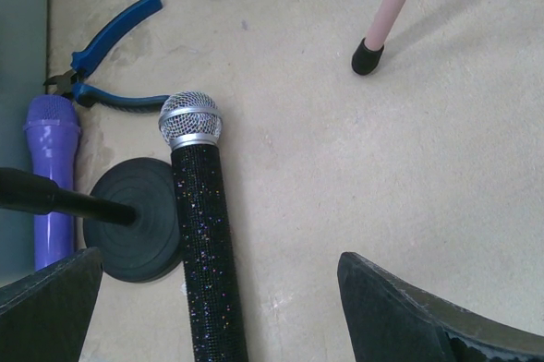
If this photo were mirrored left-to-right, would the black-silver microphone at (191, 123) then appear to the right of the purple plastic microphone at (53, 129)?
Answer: no
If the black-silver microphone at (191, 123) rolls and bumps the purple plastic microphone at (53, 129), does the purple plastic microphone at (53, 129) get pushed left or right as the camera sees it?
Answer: left
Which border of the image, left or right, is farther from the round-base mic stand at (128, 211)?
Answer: right
